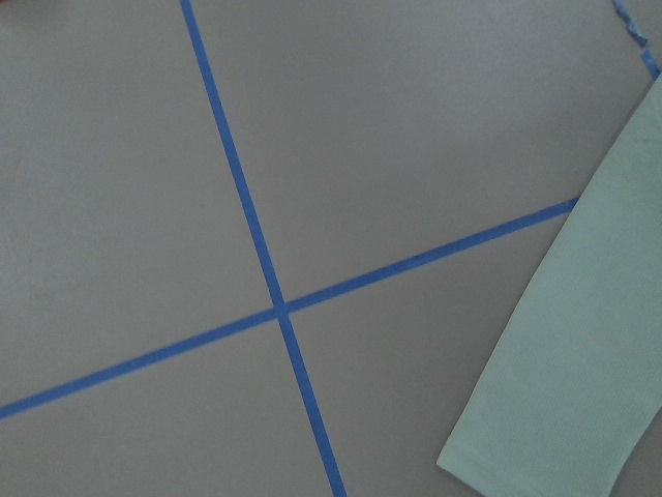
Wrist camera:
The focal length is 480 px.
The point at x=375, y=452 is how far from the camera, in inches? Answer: 15.1in
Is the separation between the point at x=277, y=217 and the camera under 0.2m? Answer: No
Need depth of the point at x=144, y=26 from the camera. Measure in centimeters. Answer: 48.7cm
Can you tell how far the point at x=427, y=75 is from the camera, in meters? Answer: 0.461m
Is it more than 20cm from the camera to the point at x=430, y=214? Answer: Yes
